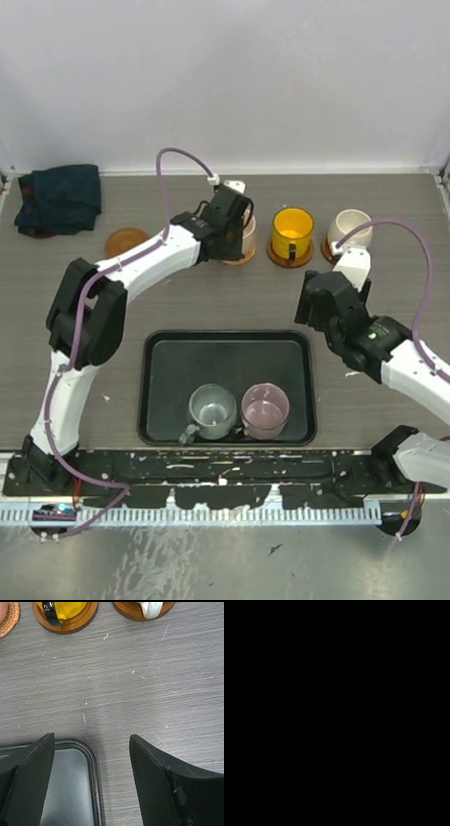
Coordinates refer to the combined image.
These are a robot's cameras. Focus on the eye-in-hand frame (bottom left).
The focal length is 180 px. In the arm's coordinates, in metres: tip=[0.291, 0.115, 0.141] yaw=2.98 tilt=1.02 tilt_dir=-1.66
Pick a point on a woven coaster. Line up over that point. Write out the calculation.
Woven coaster: pixel (5, 626)
Going straight down, the gripper lands at: (101, 739)
Offset right in the picture ~ -0.158 m
Offset up in the picture ~ 0.187 m
Picture right, in the arm's axes = (cos(yaw), sin(yaw)) = (cos(2.98), sin(2.98)) = (-0.987, 0.161)
Picture up, in the arm's axes = (-sin(yaw), cos(yaw)) = (-0.161, -0.987)
Move = offset right * picture right + offset up * picture up = -0.158 * (-0.987, 0.161) + 0.187 * (-0.161, -0.987) = (0.126, -0.210) m
Target = tip + move = (0.291, 0.115) + (0.126, -0.210) = (0.417, -0.095) m
Distance to move = sqrt(0.126**2 + (-0.210)**2) = 0.245 m
Lined up to begin with (within 0.02 m)? 0.245 >= 0.02, so no
